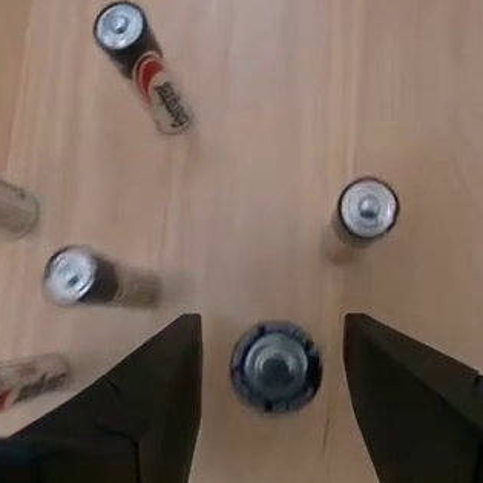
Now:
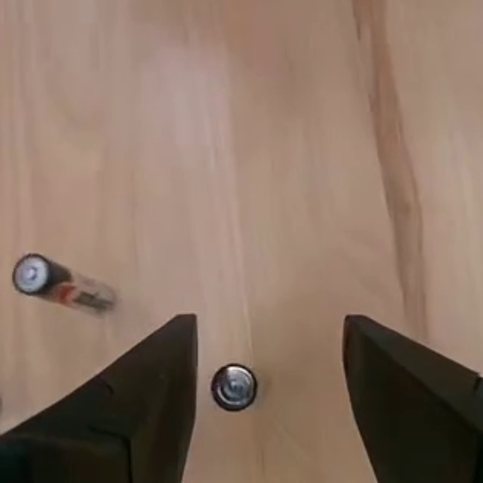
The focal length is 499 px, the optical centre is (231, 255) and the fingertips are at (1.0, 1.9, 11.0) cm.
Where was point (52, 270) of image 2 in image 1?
[145, 28]
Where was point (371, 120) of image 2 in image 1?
out of view
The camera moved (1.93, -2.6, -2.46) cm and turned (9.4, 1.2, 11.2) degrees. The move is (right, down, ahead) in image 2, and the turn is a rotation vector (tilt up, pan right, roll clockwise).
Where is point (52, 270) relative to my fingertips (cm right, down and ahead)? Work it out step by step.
In image 1: (145, 28)
Lens distortion: small
Corrected for the turn = (145, 28) rotated by (-9.4, -1.2, -11.2) degrees = (107, 140)
Shift in y = 140 − 270 = -130 px
Pixels from centre = 140 − 255 = -115 px
Depth = (focal length × move down − pixels from centre × move ahead) ÷ shift = (499 × (-2.6) − (-115) × (-2.46)) ÷ (-130) = (-1297.4 − 282.9) ÷ (-130) = -1580.3 ÷ (-130) = 12.2 cm
Right of the camera = (x − centre x) × depth ÷ focal length = (52 − 231) × 12.2 ÷ 499 = -4.4 cm
Down from the camera = (y − centre y) × depth ÷ focal length = (270 − 255) × 12.2 ÷ 499 = 0.4 cm
From the fingertips = (right, down, depth) − fingertips = (-4.4, 0.4, 12.2) − (1.0, 1.9, 11.0) = (-5.4, -1.5, 1.2) cm
Between the fingers? no
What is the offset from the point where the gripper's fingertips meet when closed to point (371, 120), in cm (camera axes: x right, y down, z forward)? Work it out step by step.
In image 1: out of view, so can't triangulate
Depth ≈ 16.2 cm
Right of the camera = (x − centre x) × depth ÷ focal length = (371 − 231) × 16.2 ÷ 499 = 4.5 cm
Down from the camera = (y − centre y) × depth ÷ focal length = (120 − 255) × 16.2 ÷ 499 = -4.4 cm
From the fingertips = (right, down, depth) − fingertips = (4.5, -4.4, 16.2) − (1.0, 1.9, 11.0) = (3.5, -6.3, 5.2) cm
Between the fingers? no
